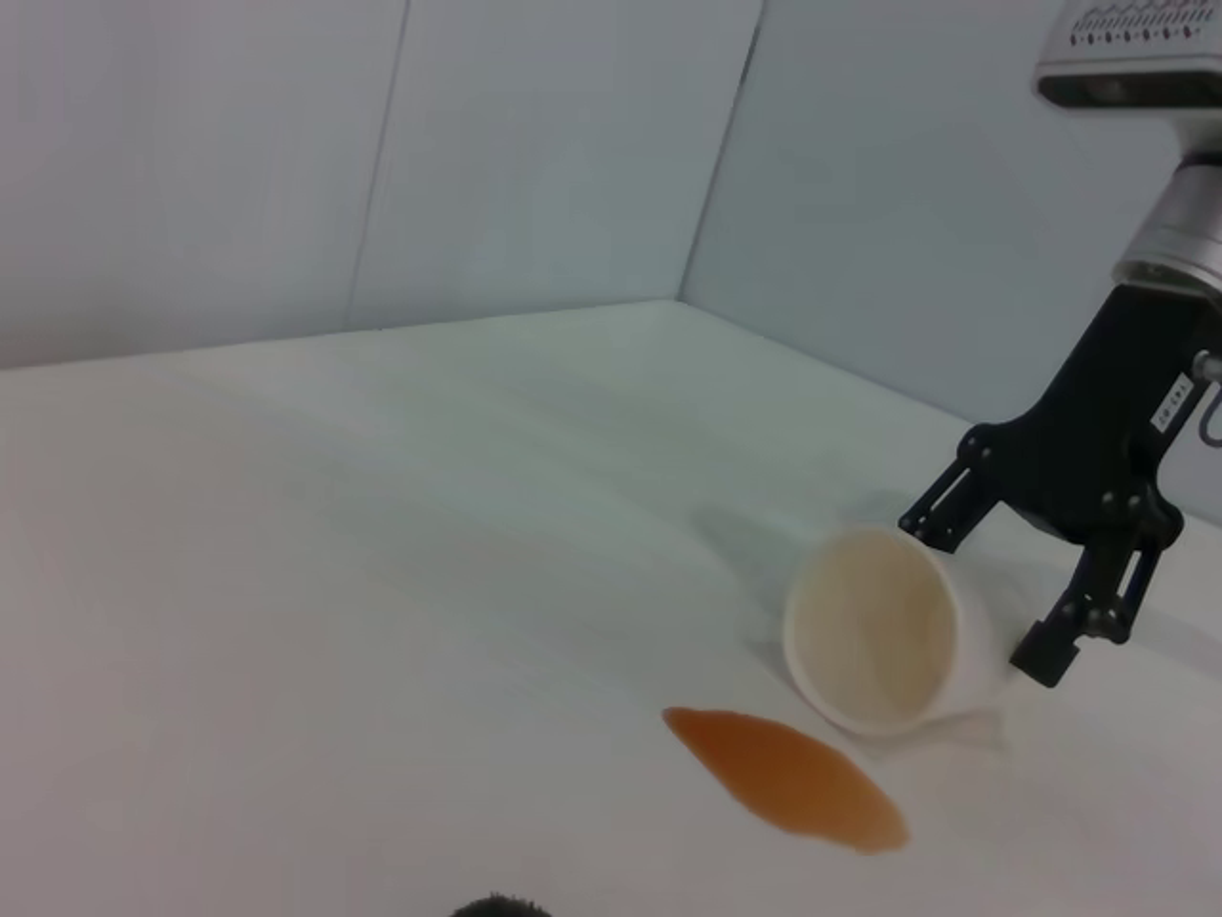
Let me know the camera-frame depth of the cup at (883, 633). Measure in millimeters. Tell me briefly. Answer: The scene depth at the cup at (883, 633) is 433 millimeters.
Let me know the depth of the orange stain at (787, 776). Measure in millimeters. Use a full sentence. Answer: The scene depth at the orange stain at (787, 776) is 374 millimeters.
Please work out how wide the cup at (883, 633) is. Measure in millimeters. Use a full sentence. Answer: The physical width of the cup at (883, 633) comes out to 76 millimeters.
